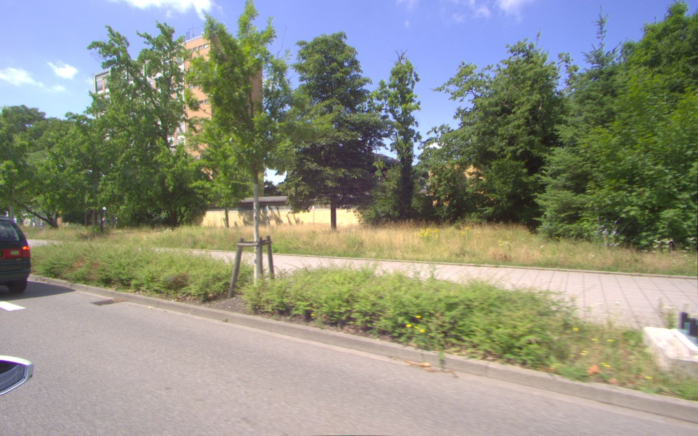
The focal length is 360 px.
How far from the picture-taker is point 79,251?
32.3 ft

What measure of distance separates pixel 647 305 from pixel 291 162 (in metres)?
6.72

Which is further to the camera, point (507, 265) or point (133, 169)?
point (133, 169)

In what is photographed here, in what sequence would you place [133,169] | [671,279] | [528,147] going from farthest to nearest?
[133,169] > [528,147] > [671,279]

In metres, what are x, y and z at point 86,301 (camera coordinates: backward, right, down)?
(-7.34, -5.41, 1.52)

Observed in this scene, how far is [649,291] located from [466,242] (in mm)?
6346

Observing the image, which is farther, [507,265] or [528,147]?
[528,147]

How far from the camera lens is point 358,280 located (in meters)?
5.59

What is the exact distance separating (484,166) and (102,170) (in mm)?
28607

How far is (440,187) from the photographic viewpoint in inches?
885

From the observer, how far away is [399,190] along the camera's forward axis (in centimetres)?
2326

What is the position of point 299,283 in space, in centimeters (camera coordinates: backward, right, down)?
(-573, -80, 91)

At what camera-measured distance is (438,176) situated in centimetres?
2353

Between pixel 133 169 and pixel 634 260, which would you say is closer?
pixel 634 260

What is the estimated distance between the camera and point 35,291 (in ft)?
27.4

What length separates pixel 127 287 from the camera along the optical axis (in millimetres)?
8103

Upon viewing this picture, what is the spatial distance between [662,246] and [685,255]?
1.38m

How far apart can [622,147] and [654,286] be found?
22.9 ft

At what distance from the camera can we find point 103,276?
27.6 ft

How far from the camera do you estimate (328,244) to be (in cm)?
1402

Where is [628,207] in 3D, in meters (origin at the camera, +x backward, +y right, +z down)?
(-10.56, 8.25, -0.49)

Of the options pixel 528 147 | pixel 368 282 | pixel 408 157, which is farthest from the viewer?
pixel 408 157

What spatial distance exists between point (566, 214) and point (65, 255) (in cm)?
1555
